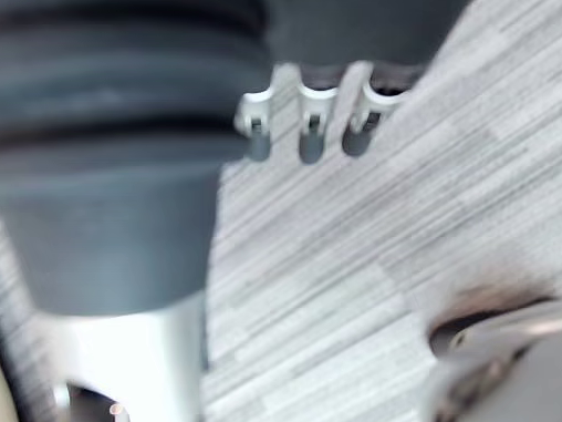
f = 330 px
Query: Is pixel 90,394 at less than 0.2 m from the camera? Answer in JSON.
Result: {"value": true}
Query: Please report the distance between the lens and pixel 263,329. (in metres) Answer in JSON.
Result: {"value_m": 0.58}
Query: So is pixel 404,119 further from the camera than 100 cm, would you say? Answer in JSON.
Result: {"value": false}
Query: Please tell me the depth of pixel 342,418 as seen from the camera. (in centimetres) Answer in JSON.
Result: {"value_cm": 52}
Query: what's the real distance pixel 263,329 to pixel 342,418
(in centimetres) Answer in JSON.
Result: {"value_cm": 19}
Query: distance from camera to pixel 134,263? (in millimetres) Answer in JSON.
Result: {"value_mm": 60}
